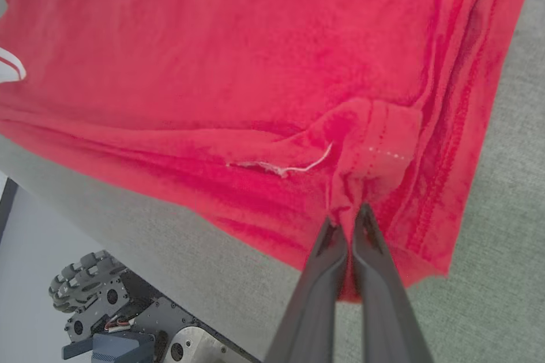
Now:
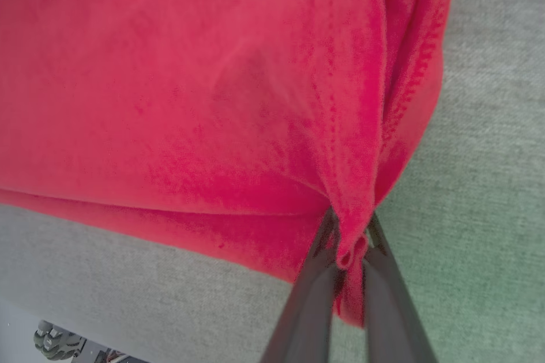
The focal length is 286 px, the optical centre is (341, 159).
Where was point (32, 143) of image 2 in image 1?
[220, 113]
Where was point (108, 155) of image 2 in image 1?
[281, 137]
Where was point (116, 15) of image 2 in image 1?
[326, 50]
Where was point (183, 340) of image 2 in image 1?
[267, 299]
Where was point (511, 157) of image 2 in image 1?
out of view
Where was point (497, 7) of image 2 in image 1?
out of view
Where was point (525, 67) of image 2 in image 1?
out of view
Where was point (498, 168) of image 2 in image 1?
out of view
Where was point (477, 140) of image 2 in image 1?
out of view
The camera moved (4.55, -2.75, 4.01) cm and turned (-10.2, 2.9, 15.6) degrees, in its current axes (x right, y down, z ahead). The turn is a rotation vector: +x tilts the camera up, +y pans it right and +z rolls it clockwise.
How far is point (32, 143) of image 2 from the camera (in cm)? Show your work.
Match in image 1: (220, 113)
Lens distortion: too large to triangulate
Depth: about 11.7 cm
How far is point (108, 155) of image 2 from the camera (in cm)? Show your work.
Match in image 1: (281, 137)
Lens distortion: small
With the camera's turn undone = (281, 137) rotated by (10.2, -2.9, -15.6) degrees = (253, 104)
Disparity in x = 253 - 108 = 145 px
Pixels from centre = 253 - 341 = -88 px
Depth = (focal length * move right - pixels from centre * move ahead) / disparity = (286 * 4.55 - (-88) * 4.01) / 145 = (1301.3 - (-352.88)) / 145 = 1654.18 / 145 = 11.4 cm
